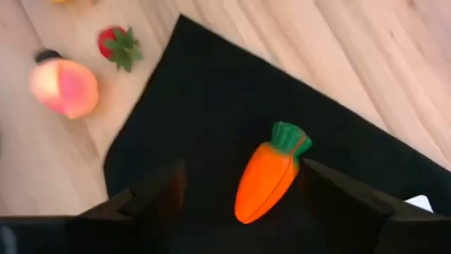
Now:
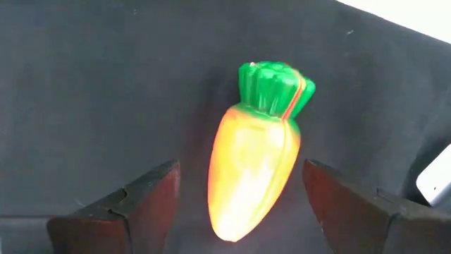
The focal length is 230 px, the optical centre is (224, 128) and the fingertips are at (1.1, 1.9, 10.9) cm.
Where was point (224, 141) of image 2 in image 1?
[254, 161]
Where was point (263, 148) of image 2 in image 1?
[276, 167]
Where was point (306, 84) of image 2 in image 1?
[306, 137]
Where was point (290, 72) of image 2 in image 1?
[299, 130]
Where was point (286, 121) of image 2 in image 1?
[292, 155]
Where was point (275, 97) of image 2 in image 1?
[288, 141]
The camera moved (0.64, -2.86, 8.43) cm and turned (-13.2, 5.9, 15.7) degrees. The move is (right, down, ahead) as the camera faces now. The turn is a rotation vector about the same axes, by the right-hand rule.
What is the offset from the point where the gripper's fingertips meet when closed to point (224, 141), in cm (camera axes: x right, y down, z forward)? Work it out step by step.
Same point in image 1: (254, 161)
Lens distortion: small
Corrected for the turn = (254, 161) rotated by (13.2, -5.9, -15.7) degrees = (231, 102)
Parallax in y = 102 − 141 = -39 px
Pixels from centre = 102 − 128 = -26 px
Depth = (focal length × move down − pixels from centre × move ahead) ÷ parallax = (230 × (-2.86) − (-26) × 8.43) ÷ (-39) = (-657.8 − (-219.18)) ÷ (-39) = -438.62 ÷ (-39) = 11.2 cm
Right of the camera = (x − centre x) × depth ÷ focal length = (224 − 224) × 11.2 ÷ 230 = 0.0 cm
Down from the camera = (y − centre y) × depth ÷ focal length = (141 − 128) × 11.2 ÷ 230 = 0.6 cm
From the fingertips = (right, down, depth) − fingertips = (0.0, 0.6, 11.2) − (1.1, 1.9, 10.9) = (-1.1, -1.3, 0.3) cm
If I closed now, would that point be between the fingertips? maybe
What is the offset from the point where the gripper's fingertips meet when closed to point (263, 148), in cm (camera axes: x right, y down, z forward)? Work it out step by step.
Same point in image 1: (276, 167)
Lens distortion: small
Corrected for the turn = (276, 167) rotated by (13.2, -5.9, -15.7) degrees = (253, 102)
Parallax in y = 102 − 148 = -46 px
Pixels from centre = 102 − 128 = -26 px
Depth = (focal length × move down − pixels from centre × move ahead) ÷ parallax = (230 × (-2.86) − (-26) × 8.43) ÷ (-46) = (-657.8 − (-219.18)) ÷ (-46) = -438.62 ÷ (-46) = 9.5 cm
Right of the camera = (x − centre x) × depth ÷ focal length = (263 − 224) × 9.5 ÷ 230 = 1.6 cm
Down from the camera = (y − centre y) × depth ÷ focal length = (148 − 128) × 9.5 ÷ 230 = 0.8 cm
From the fingertips = (right, down, depth) − fingertips = (1.6, 0.8, 9.5) − (1.1, 1.9, 10.9) = (0.5, -1.1, -1.4) cm
If I closed now, would that point be between the fingertips? maybe
